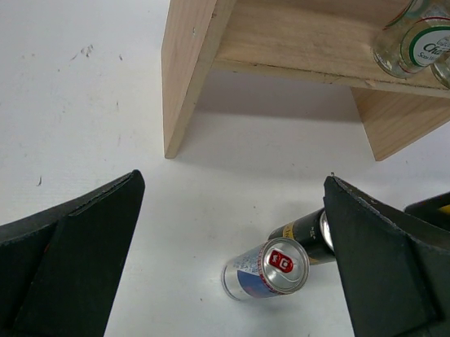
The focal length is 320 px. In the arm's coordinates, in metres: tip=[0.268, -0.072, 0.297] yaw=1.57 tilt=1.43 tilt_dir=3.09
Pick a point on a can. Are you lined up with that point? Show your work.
Can: pixel (274, 269)
Going straight down, the gripper lands at: (155, 272)
Gap right in the image ≈ 0.096 m
Gap up in the image ≈ -0.009 m
Image right, in the arm's axes = (cos(yaw), sin(yaw)) = (cos(1.57), sin(1.57)) = (0.001, 1.000)
Image up, in the arm's axes = (-sin(yaw), cos(yaw)) = (-1.000, 0.001)
Move = gap right × image right + gap up × image up = 0.096 × (0.001, 1.000) + (-0.009) × (-1.000, 0.001) = (0.009, 0.096) m
Target = tip + move = (0.268, -0.072) + (0.009, 0.096) = (0.277, 0.024) m
Distance to move = √(0.009² + 0.096²) = 0.096 m
Lined up (within 0.02 m)? 0.096 ≥ 0.02, so no
